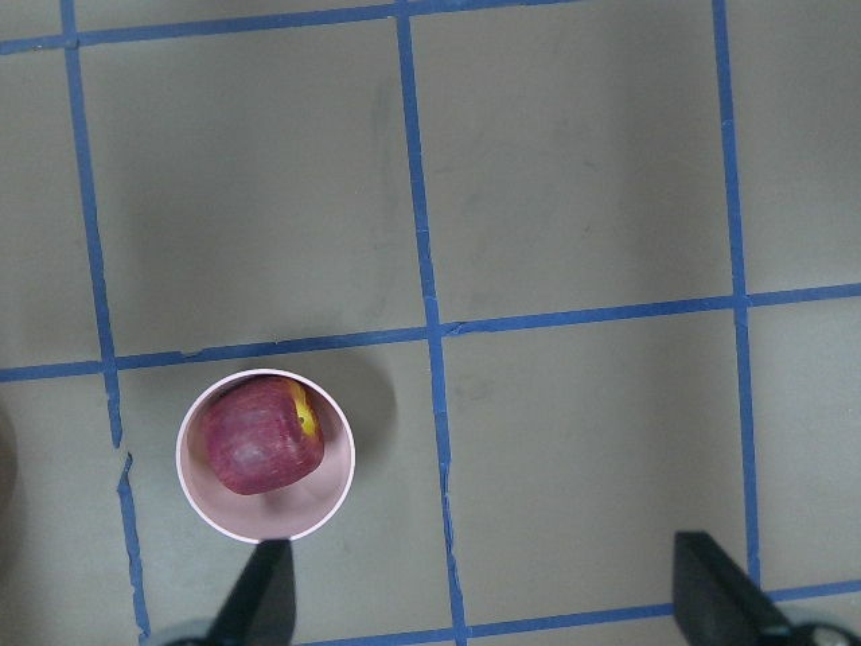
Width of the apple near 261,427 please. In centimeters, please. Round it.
7 centimeters
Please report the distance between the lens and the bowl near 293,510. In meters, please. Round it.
0.45 meters
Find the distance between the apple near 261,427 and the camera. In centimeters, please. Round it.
41 centimeters
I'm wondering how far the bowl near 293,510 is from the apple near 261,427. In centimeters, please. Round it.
8 centimeters
